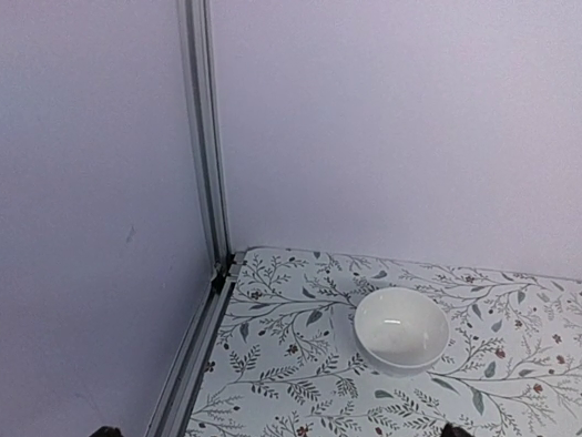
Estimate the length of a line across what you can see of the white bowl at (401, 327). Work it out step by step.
Actual size ≈ 10.8 cm
Edges: (363, 348), (442, 309)
Apparent size = √((442 − 363)² + (348 − 309)²) = 88 px
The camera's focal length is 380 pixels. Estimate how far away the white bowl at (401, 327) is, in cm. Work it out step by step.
Distance from the camera = focal length × actual size / apparent size = 380 × 10.8 / 88 = 46.6 cm
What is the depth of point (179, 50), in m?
0.40
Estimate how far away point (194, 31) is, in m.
0.39
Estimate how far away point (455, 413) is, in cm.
39.1
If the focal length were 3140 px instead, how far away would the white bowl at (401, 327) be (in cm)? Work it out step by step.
Distance from the camera = focal length × actual size / apparent size = 3140 × 10.8 / 88 = 385.4 cm
